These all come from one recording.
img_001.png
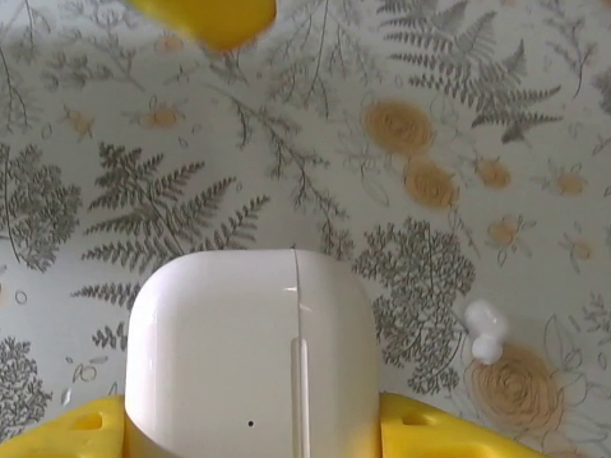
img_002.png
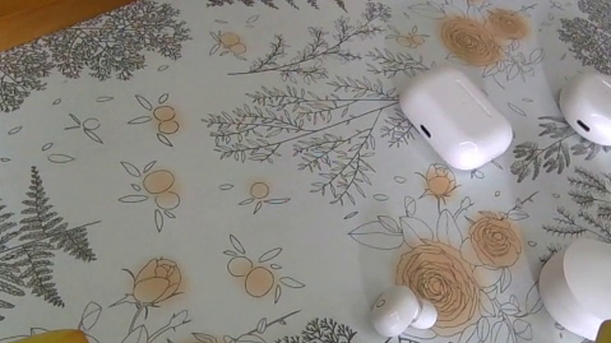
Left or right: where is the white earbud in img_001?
right
